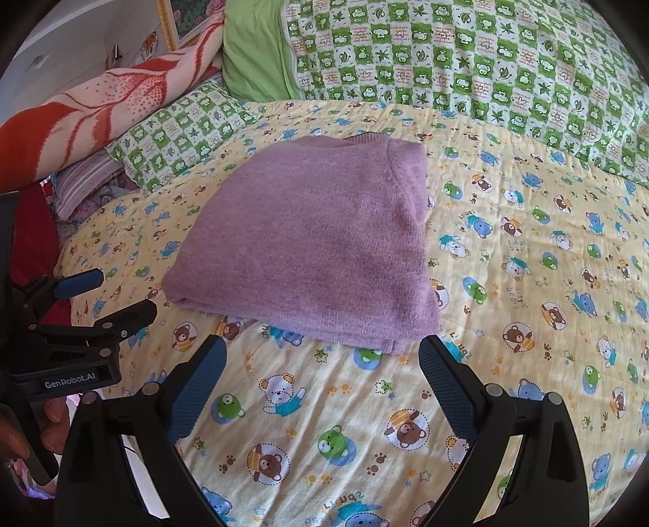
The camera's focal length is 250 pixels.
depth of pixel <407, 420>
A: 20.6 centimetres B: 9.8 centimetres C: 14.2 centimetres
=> C
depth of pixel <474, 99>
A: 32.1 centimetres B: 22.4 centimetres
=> A
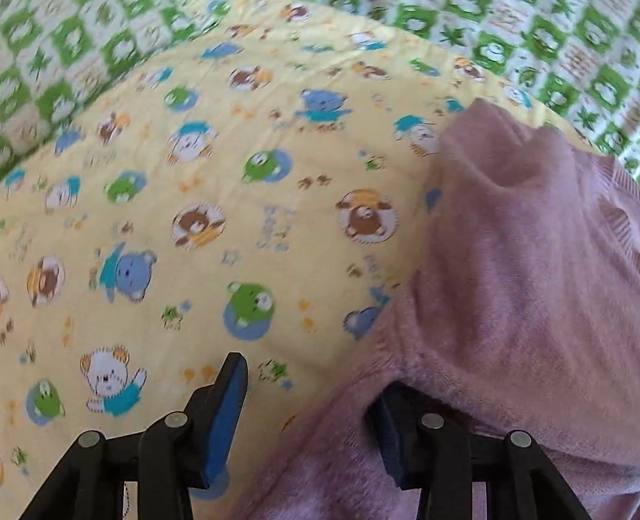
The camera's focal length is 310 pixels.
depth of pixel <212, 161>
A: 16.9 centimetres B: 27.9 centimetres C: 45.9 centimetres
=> A
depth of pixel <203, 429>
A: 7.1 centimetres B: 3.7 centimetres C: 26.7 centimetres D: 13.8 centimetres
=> A
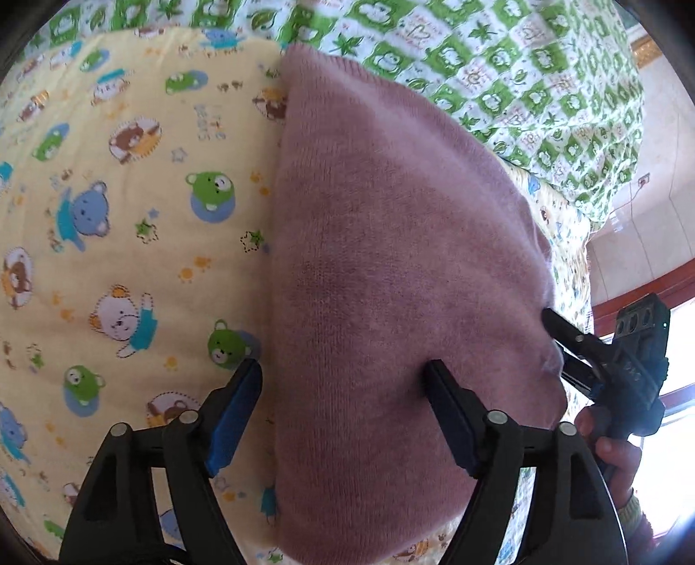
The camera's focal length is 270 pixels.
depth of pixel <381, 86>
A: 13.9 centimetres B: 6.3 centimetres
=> A
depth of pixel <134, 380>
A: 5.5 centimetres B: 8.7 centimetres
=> B
